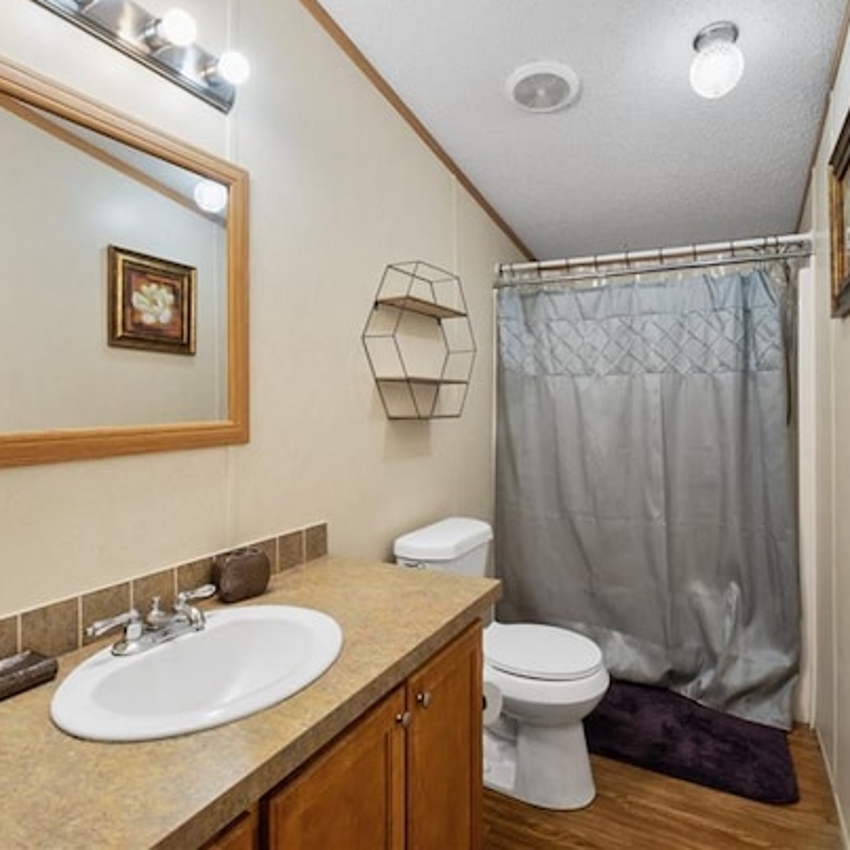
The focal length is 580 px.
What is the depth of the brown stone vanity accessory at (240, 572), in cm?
131.7
